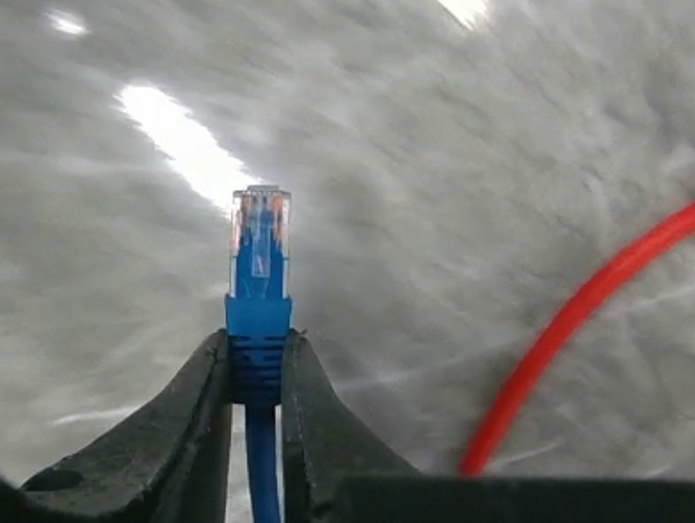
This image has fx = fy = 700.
- distance from the spot at (551, 193) to the spot at (18, 313)?
(1) 32.7 cm
(2) 14.8 cm
(3) 10.0 cm
(4) 22.0 cm
- (2) 14.8 cm
- How far back from the lens is the spot at (118, 16)?
(1) 82.4 cm
(2) 38.1 cm
(3) 17.6 cm
(4) 178.3 cm
- (3) 17.6 cm
- Give me the depth of the spot at (551, 193).
(1) 24.1 cm
(2) 17.1 cm
- (2) 17.1 cm
